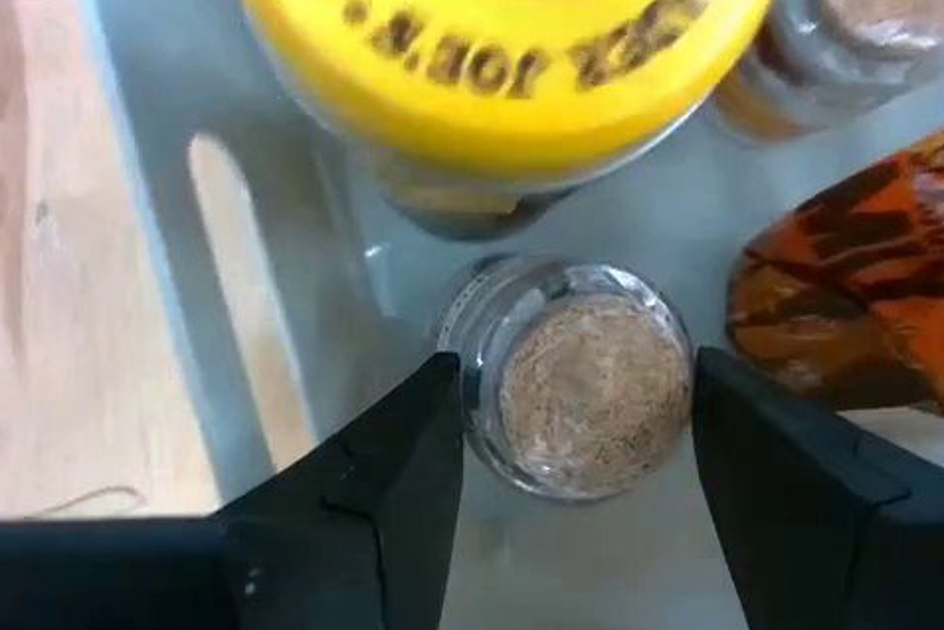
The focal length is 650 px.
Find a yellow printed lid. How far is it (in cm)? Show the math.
Position in the image: (505, 46)
Endpoints: (276, 51), (741, 51)
Apparent size = 741 - 276 = 465 px
Physical size ≈ 4.2 cm
Distance from the camera = focal length × physical size / apparent size = 650 × 4.2 / 465 = 5.9 cm
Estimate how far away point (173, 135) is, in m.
0.156
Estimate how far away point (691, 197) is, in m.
0.166
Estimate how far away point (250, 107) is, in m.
0.158
